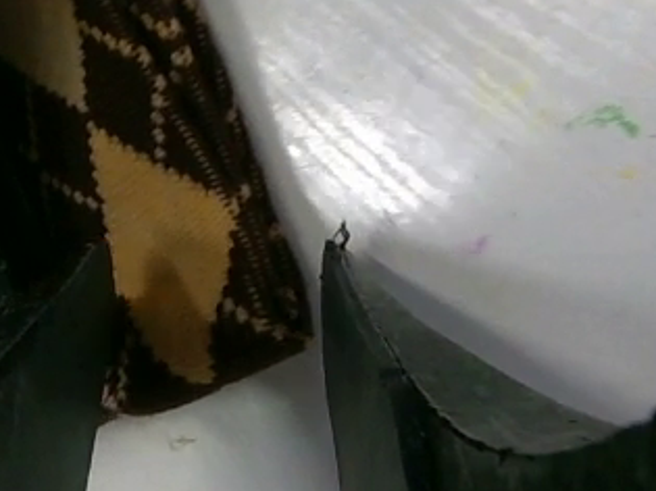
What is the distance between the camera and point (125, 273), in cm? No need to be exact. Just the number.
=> 16
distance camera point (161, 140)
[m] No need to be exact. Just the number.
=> 0.15
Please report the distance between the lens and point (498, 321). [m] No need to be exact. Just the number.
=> 0.15
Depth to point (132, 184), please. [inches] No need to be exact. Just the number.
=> 6
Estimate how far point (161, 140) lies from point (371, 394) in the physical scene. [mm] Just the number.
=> 81
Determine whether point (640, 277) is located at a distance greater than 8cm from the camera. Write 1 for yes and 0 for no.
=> 1
